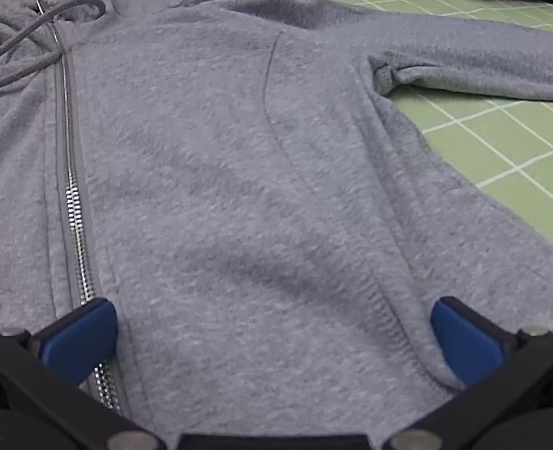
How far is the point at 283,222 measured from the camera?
0.553 feet

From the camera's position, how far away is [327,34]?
31.3 cm

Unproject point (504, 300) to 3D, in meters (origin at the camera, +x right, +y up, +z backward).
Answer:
(0.074, -0.026, -0.146)

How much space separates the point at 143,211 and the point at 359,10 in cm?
25.8

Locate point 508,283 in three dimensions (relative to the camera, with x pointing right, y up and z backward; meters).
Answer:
(0.078, -0.021, -0.151)

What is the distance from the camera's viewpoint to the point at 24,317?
144 millimetres

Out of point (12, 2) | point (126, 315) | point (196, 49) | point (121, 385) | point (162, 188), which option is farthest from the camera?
point (12, 2)

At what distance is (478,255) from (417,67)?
150mm

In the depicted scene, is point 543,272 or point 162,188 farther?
point 162,188

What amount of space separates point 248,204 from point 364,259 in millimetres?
50

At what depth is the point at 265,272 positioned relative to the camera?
0.512 feet

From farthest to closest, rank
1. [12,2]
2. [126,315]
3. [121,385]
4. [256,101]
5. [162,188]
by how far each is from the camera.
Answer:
1. [12,2]
2. [256,101]
3. [162,188]
4. [126,315]
5. [121,385]

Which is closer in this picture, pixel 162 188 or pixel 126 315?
pixel 126 315

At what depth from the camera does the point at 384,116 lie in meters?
0.222

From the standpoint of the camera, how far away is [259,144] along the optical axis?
0.207 metres

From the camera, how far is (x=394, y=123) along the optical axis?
21.7 centimetres

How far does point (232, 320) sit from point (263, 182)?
0.063 m

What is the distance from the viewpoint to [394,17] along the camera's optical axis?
0.346 m

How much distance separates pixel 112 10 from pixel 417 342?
31.3cm

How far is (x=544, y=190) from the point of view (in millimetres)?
204

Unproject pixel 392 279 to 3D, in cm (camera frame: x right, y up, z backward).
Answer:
(3.6, -1.7, -14.6)

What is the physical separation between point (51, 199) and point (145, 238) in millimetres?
51

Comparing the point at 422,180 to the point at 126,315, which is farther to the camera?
the point at 422,180
